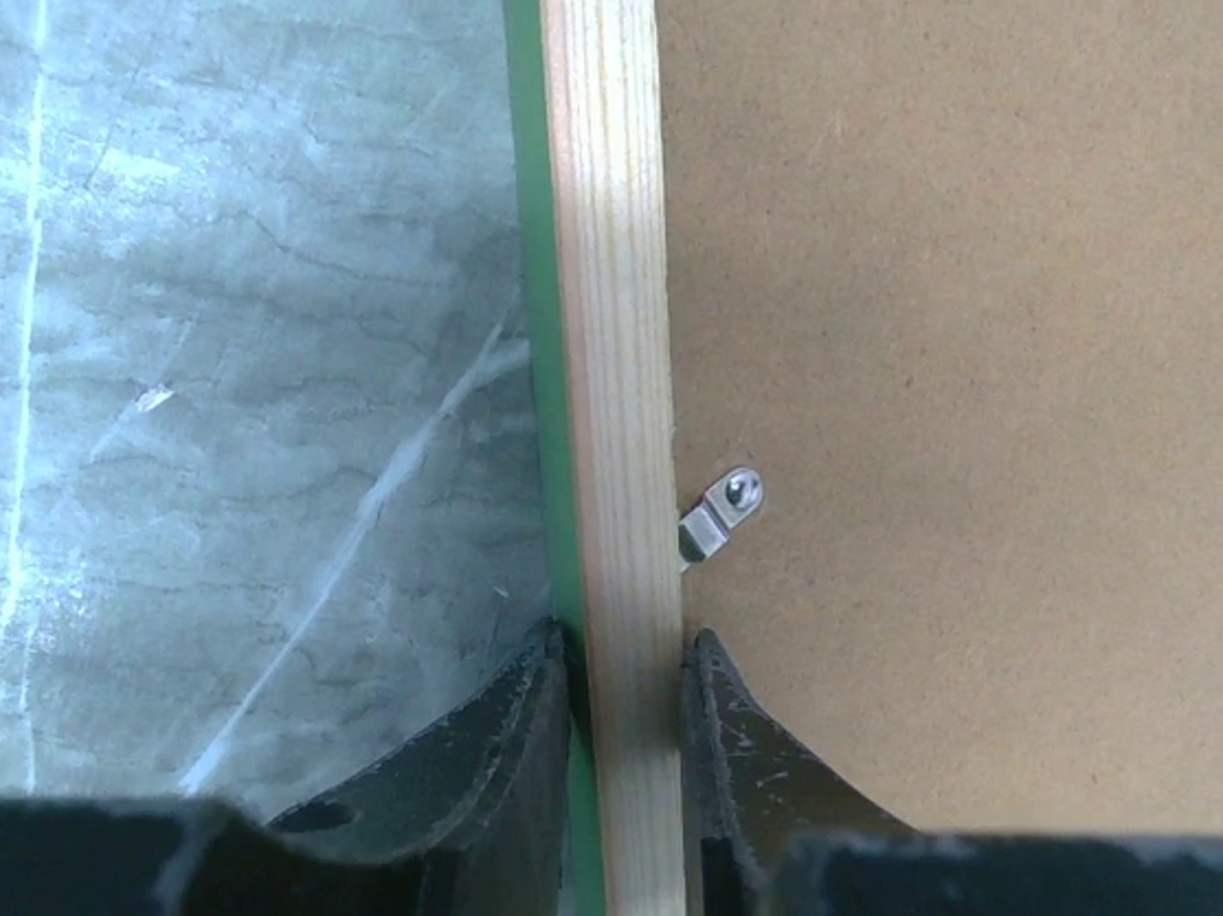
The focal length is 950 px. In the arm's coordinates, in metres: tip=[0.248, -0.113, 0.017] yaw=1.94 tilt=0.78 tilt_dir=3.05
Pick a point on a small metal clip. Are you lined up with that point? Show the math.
Small metal clip: at (734, 495)
Spot straight below the gripper: (632, 644)
Error right in the image ≈ 0.016 m
Error up in the image ≈ 0.023 m
Image right, in the arm's axes = (cos(yaw), sin(yaw)) = (cos(1.94), sin(1.94)) = (-0.361, 0.933)
Image up, in the arm's axes = (-sin(yaw), cos(yaw)) = (-0.933, -0.361)
Move = error right × image right + error up × image up = 0.016 × (-0.361, 0.933) + 0.023 × (-0.933, -0.361) = (-0.027, 0.007) m
Target = tip + move = (0.248, -0.113) + (-0.027, 0.007) = (0.221, -0.106) m
Length of the move = √((-0.027)² + 0.007²) = 0.028 m
Lined up (within 0.02 m)? 0.028 ≥ 0.02, so no
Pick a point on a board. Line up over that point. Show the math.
Board: at (1136, 269)
Spot straight below the gripper: (632, 644)
Error right in the image ≈ 0.095 m
Error up in the image ≈ 0.061 m
Image right, in the arm's axes = (cos(yaw), sin(yaw)) = (cos(1.94), sin(1.94)) = (-0.361, 0.933)
Image up, in the arm's axes = (-sin(yaw), cos(yaw)) = (-0.933, -0.361)
Move = error right × image right + error up × image up = 0.095 × (-0.361, 0.933) + 0.061 × (-0.933, -0.361) = (-0.091, 0.067) m
Target = tip + move = (0.248, -0.113) + (-0.091, 0.067) = (0.157, -0.046) m
Length of the move = √((-0.091)² + 0.067²) = 0.113 m
Lined up before moving (within 0.02 m)? 0.113 ≥ 0.02, so no
